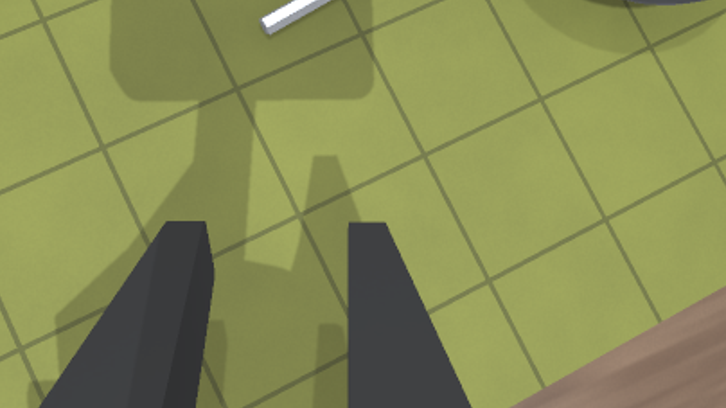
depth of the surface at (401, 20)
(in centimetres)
around 20.8 centimetres
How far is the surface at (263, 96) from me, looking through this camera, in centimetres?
around 19.9 centimetres
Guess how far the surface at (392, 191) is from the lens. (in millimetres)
around 200 millimetres
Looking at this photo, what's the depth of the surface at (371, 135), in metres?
around 0.202 metres
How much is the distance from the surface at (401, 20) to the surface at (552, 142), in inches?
around 2.2 inches
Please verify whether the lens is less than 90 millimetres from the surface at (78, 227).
no
